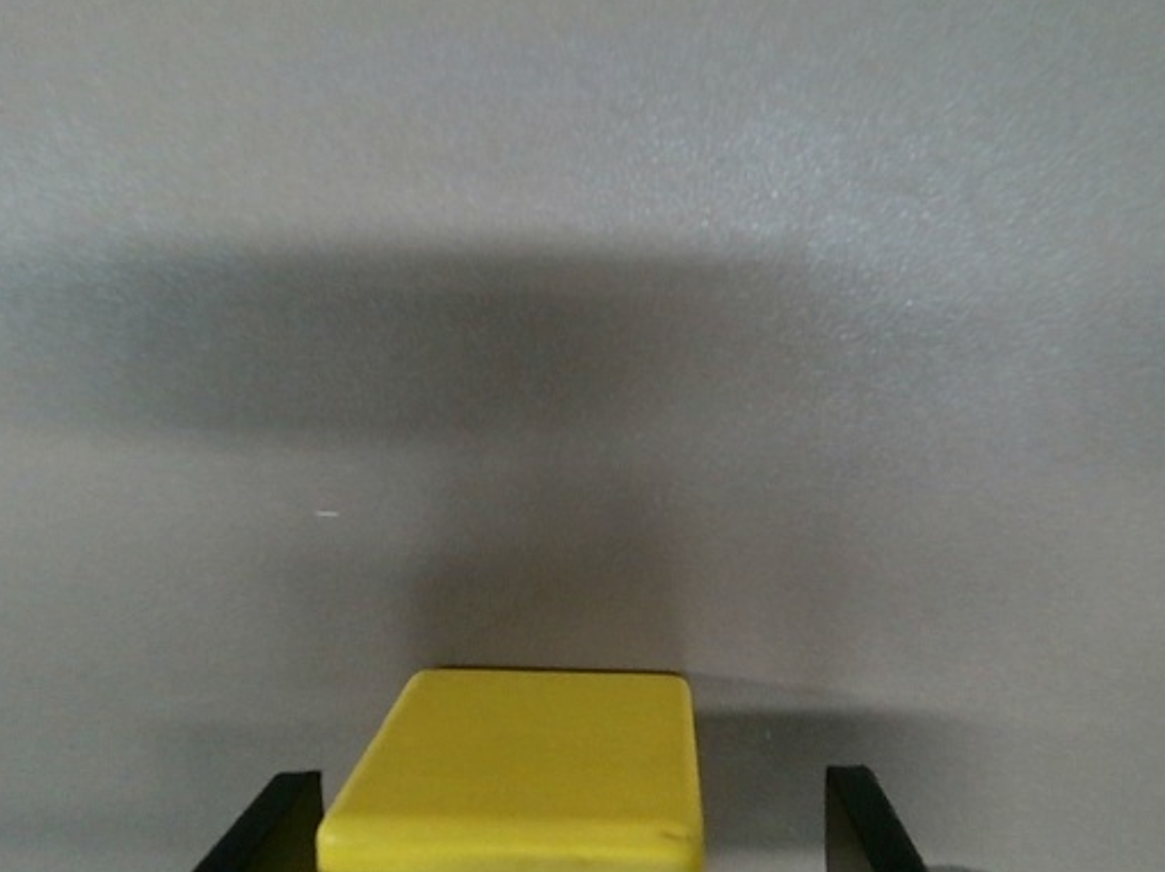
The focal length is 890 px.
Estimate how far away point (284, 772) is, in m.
0.147
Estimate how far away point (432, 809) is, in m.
0.115
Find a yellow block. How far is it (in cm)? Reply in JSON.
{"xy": [515, 834], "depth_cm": 11.1}
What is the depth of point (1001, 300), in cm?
14.1
